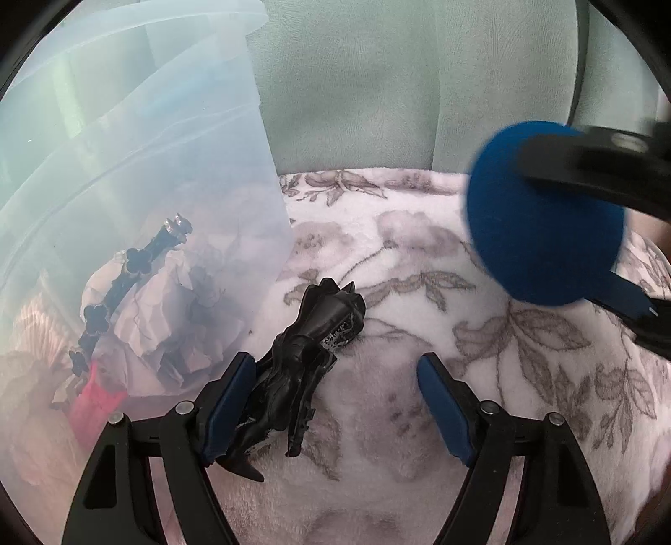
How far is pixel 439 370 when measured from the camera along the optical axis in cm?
9.6

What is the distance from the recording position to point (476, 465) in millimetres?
46

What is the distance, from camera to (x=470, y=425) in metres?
0.061

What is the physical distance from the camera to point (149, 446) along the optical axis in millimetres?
56

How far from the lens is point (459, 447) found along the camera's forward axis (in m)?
0.062

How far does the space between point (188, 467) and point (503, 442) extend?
0.290 ft

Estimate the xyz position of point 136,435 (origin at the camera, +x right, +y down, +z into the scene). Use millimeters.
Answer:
(-66, 50, 57)

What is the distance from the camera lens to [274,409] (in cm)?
9.6

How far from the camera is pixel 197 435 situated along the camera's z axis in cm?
6.6

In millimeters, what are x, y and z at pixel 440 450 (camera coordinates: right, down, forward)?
(48, 74, 92)

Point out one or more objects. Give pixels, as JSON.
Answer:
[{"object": "floral blanket", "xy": [378, 260]}, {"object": "rigid black toy", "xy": [310, 356]}]

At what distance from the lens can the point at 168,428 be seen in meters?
0.061
